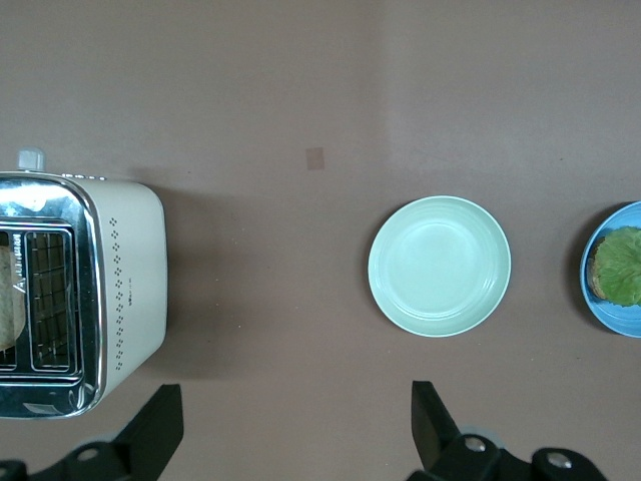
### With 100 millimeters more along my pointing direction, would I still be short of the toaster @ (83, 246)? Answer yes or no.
Yes.

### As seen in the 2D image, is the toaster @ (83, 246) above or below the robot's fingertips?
Above.

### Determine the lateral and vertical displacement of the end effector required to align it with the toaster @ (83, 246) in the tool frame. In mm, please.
left by 220, up by 43

